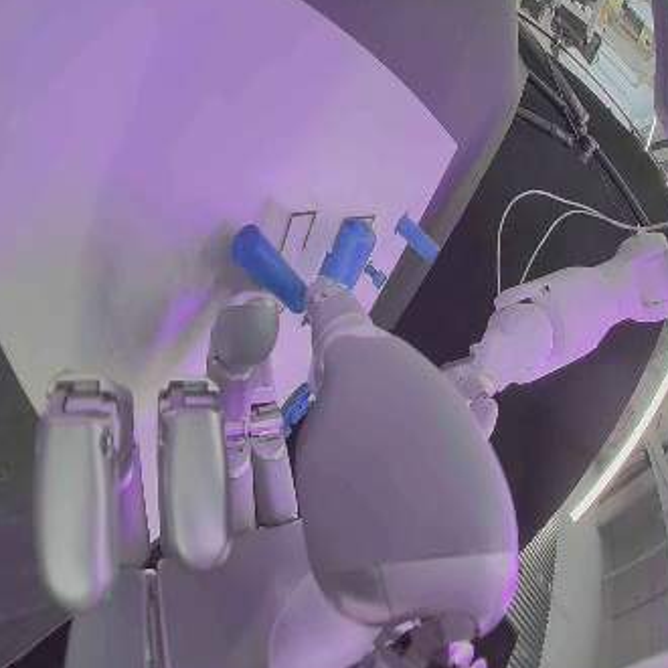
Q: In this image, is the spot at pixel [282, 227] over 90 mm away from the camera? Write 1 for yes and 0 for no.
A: 1
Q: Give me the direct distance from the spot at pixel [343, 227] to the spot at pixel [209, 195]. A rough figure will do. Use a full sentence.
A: In the real scene, the spot at pixel [343, 227] and the spot at pixel [209, 195] are separated by 78 mm, point to point.
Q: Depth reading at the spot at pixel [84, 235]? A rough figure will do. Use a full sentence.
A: In camera coordinates, the spot at pixel [84, 235] has a depth of 57 mm.
